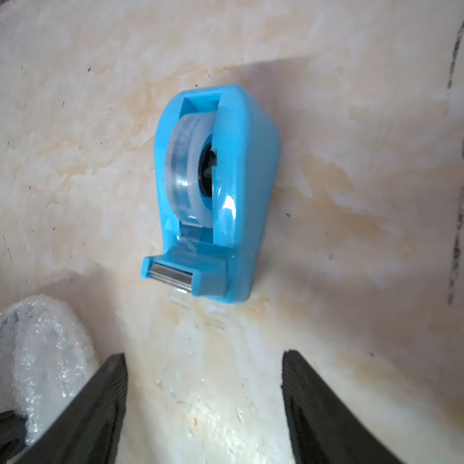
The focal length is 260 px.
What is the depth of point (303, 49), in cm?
14.6
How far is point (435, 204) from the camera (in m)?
0.106
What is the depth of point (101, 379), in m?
0.086
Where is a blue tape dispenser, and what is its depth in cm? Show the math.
Pixel: (227, 181)
Edge pixels: (186, 291), (230, 85)
Apparent size = √((230 − 186)² + (291 − 85)²) = 211 px
Physical size ≈ 8.8 cm
Distance = focal length × physical size ÷ apparent size = 260 × 8.8 ÷ 211 = 10.8 cm
